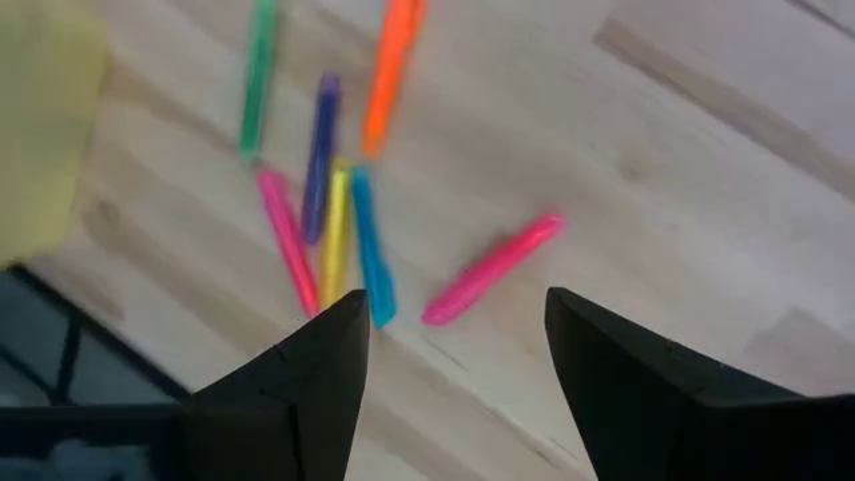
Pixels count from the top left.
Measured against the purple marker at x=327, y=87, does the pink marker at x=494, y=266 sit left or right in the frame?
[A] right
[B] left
[A] right
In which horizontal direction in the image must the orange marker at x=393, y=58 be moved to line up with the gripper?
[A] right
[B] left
[A] right
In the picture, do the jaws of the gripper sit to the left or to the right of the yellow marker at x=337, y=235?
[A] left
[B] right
[B] right
